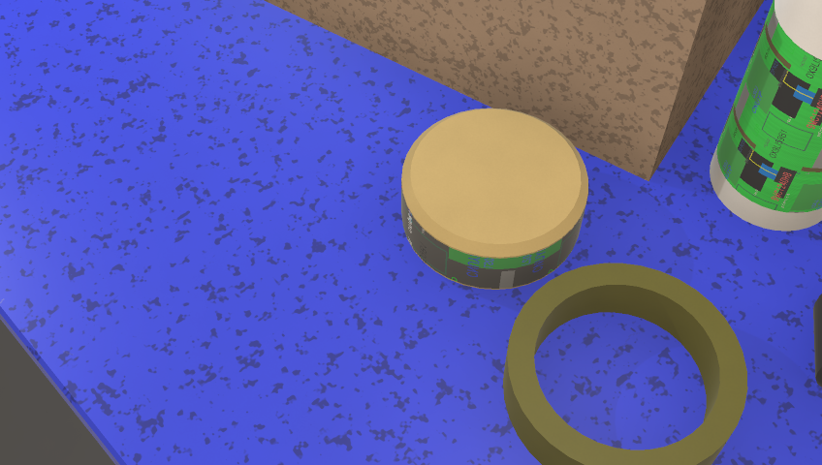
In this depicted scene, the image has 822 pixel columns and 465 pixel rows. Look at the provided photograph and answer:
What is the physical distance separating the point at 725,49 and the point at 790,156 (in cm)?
10.3

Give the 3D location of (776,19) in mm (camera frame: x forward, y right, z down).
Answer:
(421, 148, -86)

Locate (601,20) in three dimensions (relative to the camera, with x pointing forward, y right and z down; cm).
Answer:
(45.3, 8.3, -9.2)

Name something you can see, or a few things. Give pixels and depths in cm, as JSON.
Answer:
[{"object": "can", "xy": [492, 198], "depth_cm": 46.3}]

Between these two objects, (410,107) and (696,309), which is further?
(410,107)

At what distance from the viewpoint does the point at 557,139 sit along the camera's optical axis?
0.482 metres

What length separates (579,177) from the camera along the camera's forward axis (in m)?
0.469

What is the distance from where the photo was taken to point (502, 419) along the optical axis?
44.1 centimetres

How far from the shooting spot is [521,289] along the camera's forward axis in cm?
47.7

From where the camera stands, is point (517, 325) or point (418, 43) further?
point (418, 43)

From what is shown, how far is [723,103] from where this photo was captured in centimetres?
54.1

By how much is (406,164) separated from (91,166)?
0.529 ft

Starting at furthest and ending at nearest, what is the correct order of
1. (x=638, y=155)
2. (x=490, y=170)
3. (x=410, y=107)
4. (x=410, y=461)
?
(x=410, y=107), (x=638, y=155), (x=490, y=170), (x=410, y=461)

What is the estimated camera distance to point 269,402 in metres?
0.445

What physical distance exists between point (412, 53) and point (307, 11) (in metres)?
0.068

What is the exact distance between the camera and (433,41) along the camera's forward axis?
0.526 metres

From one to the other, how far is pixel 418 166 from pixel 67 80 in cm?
20.5

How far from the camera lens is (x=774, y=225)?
0.493 metres
